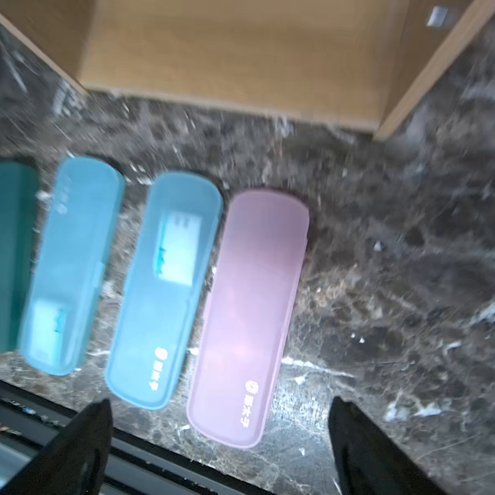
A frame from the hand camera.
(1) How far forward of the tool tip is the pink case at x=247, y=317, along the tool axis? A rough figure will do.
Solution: 15 cm
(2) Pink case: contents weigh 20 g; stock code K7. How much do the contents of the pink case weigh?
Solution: The contents of the pink case weigh 20 g.
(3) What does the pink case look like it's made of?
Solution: It looks like it's made of translucent plastic.
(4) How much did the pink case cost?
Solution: Can't tell from the photo.
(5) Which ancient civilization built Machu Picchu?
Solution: The Inca.
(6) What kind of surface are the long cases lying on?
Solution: A dark, marble-patterned surface.
